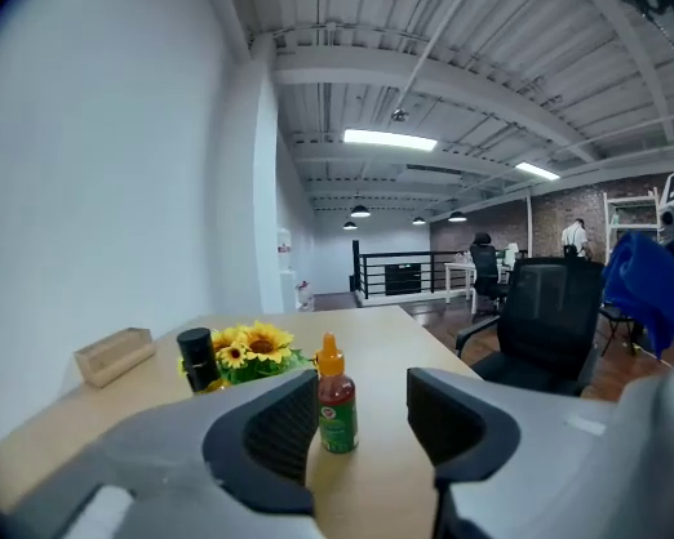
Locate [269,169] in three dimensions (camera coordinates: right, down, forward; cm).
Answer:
(-55.8, -80.7, 145.0)

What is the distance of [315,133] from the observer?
2798 millimetres

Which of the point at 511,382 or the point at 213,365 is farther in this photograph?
the point at 511,382

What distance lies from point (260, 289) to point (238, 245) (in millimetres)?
307

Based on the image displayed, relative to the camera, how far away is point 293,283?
2.021 m

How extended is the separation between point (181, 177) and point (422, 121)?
120.61 inches

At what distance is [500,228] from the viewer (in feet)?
13.323

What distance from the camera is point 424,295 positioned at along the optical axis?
3677 millimetres

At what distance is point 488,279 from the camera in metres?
2.125

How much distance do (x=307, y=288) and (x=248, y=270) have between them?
2.199m

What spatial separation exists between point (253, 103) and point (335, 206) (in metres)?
3.992

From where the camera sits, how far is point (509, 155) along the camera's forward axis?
2718 millimetres

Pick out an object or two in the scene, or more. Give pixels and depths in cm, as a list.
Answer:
- bottle [336, 405]: 20.0 cm

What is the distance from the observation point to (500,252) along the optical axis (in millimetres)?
2663

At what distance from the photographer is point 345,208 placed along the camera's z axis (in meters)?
4.980

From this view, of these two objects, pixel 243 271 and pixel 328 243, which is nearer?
pixel 243 271

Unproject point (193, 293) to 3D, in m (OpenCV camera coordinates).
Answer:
(-0.721, 0.118, 0.866)

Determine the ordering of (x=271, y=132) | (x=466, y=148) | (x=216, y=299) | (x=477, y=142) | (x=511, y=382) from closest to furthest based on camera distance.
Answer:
(x=511, y=382), (x=216, y=299), (x=271, y=132), (x=477, y=142), (x=466, y=148)
